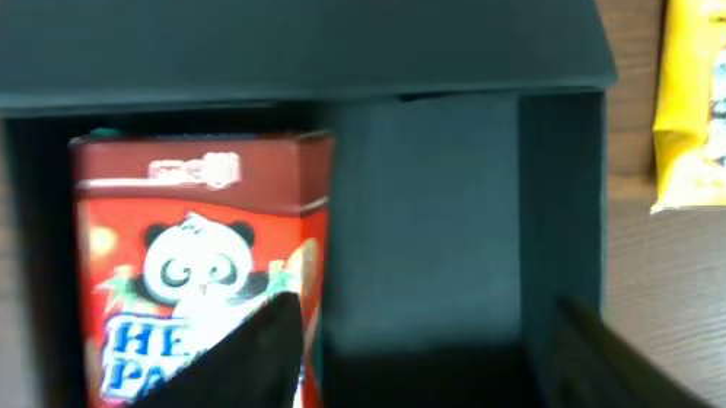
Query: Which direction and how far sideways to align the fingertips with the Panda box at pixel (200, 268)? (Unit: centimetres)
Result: left 7 cm
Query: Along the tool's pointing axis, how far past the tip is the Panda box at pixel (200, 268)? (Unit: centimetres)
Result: 4 cm
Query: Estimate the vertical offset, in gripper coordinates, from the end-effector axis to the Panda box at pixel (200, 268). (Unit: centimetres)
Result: down 2 cm
